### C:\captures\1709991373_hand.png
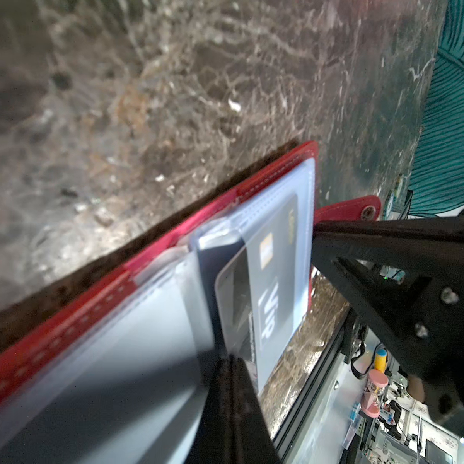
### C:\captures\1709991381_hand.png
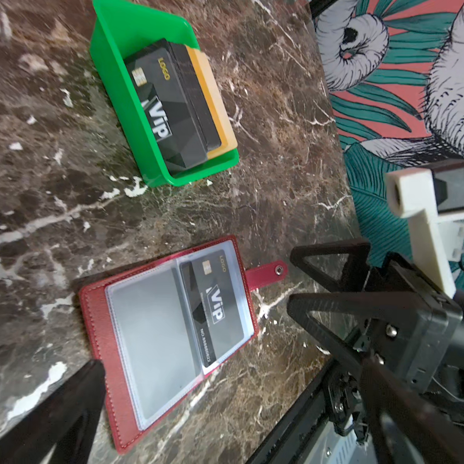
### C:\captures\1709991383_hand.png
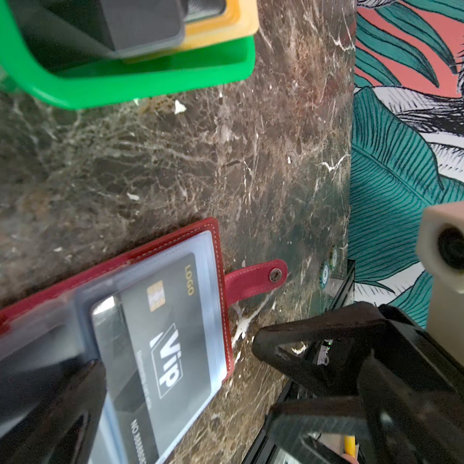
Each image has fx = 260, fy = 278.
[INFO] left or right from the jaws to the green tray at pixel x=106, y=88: Left
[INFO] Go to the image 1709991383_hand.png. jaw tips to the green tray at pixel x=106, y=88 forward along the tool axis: 0.5 centimetres
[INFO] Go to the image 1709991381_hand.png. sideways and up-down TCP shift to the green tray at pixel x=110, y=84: Left 8.8 centimetres and up 8.8 centimetres
